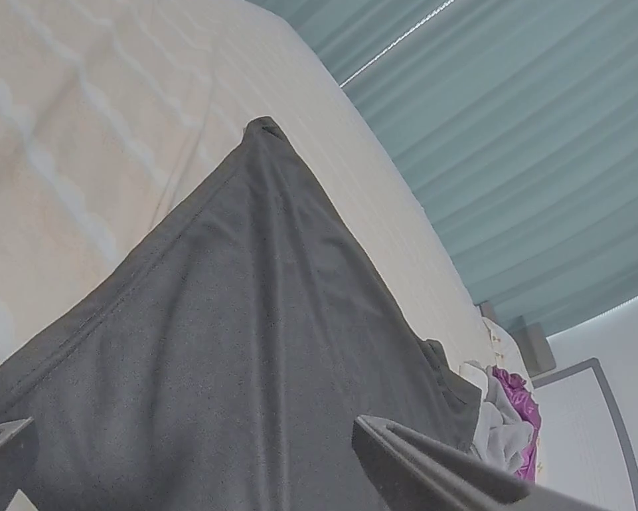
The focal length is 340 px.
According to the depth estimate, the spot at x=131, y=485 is 11.6 cm from the camera.
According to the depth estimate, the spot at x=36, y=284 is 12.1 cm from the camera.
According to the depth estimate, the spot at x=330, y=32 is 144.2 cm from the camera.
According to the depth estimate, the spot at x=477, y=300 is 189.3 cm from the camera.
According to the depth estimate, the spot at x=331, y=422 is 26.3 cm from the camera.
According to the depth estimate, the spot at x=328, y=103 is 87.3 cm from the camera.
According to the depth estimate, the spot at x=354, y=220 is 53.9 cm from the camera.
